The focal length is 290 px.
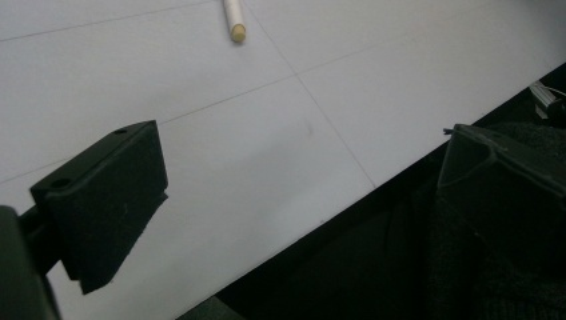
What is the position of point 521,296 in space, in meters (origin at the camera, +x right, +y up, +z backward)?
(0.156, -0.090, -0.189)

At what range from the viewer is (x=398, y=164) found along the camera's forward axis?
0.728 ft

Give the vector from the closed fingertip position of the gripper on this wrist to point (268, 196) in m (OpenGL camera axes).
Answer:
(-0.014, -0.028, -0.077)

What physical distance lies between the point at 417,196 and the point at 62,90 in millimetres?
296

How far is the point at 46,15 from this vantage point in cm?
19.4

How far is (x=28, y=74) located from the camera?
0.17 metres

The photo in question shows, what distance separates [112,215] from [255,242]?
0.11m

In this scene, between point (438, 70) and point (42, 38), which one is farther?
point (438, 70)

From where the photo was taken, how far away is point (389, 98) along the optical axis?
0.813 feet

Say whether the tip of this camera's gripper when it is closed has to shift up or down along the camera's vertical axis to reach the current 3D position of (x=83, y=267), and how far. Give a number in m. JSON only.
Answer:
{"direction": "down", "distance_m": 0.028}

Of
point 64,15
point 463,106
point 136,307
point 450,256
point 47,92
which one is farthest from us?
point 463,106

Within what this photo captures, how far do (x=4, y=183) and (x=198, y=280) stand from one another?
11.2 cm

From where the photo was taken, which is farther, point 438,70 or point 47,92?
point 438,70

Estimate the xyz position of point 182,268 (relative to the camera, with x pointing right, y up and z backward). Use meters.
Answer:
(-0.054, -0.058, -0.155)

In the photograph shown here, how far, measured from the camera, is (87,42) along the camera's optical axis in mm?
194

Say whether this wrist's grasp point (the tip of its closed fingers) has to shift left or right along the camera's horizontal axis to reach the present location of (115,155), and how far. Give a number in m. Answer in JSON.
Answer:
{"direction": "left", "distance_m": 0.045}

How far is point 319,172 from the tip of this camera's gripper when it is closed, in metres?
0.10

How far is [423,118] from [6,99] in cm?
29.3

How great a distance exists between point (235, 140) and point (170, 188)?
52mm

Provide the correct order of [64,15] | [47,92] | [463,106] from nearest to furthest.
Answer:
[47,92] < [64,15] < [463,106]

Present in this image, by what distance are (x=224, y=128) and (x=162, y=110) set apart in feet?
0.14

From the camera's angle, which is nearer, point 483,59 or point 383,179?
point 383,179

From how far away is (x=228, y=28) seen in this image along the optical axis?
233mm

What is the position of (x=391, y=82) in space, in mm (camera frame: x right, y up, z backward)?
(96, 70, -257)

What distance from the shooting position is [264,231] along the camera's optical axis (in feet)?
0.57

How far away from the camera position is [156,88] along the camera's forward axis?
0.19 meters

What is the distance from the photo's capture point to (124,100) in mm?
185
